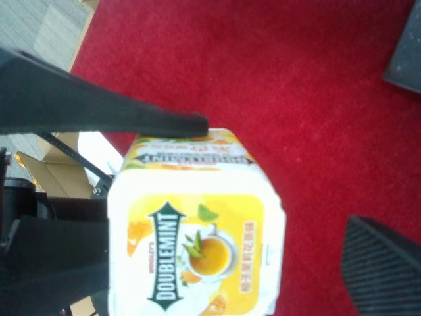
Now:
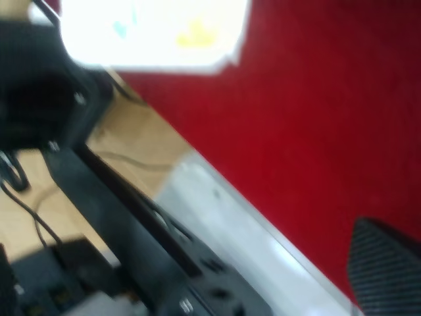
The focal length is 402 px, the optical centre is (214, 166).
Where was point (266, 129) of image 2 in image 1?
[310, 267]
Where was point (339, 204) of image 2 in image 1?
out of view
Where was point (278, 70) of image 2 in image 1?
[319, 208]
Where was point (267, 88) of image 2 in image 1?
[308, 225]
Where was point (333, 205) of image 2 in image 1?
out of view
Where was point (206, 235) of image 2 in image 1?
out of view
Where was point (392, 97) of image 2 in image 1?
out of view
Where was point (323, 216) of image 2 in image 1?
out of view
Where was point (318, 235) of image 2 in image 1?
out of view
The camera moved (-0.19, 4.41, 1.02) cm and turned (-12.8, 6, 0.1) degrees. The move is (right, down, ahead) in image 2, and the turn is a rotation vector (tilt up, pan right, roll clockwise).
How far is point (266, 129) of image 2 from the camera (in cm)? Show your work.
In image 1: (310, 267)
Lens distortion: small
Without the rotation = (310, 267) rotated by (12.8, -6, -0.1) degrees = (264, 174)
Shift in y = 174 − 129 = 45 px
Pixels from centre = 174 − 166 = 8 px
Depth = (focal length × move down − pixels from centre × move ahead) ÷ shift = (402 × 4.41 − 8 × 1.02) ÷ 45 = (1772.82 − 8.16) ÷ 45 = 1764.66 ÷ 45 = 39.2 cm
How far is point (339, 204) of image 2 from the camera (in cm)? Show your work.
In image 1: out of view, so can't triangulate
Depth ≈ 37.1 cm
